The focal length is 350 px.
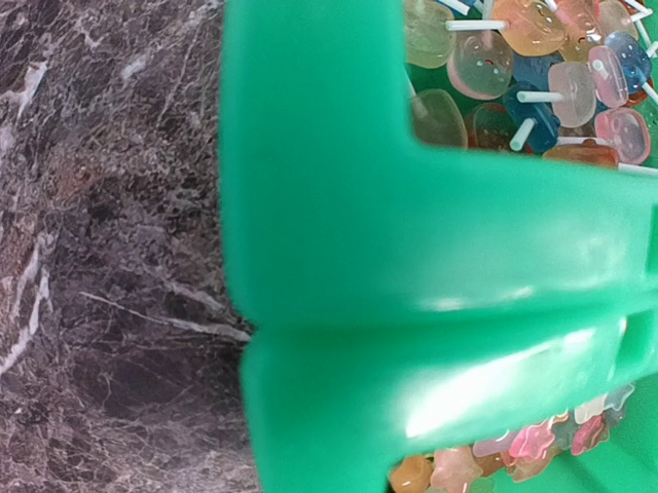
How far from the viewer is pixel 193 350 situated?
0.10 metres

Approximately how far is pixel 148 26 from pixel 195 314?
90mm

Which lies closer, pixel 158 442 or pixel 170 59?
pixel 170 59

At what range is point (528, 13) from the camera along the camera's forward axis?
0.280 feet

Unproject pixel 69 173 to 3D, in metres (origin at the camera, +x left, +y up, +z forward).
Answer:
(0.078, 0.023, 0.089)

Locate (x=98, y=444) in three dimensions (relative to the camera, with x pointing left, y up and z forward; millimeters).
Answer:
(88, -77, 105)

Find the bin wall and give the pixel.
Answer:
(339, 257)

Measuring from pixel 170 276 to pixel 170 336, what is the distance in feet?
0.06

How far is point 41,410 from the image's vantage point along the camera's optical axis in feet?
0.33

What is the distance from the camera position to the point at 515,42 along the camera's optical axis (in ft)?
0.29

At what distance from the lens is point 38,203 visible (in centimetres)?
8.9

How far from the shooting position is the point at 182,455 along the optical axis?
0.356 ft

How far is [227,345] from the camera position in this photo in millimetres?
103

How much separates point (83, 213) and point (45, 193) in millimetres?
17

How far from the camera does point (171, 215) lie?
95mm

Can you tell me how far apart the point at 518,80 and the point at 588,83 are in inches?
1.27
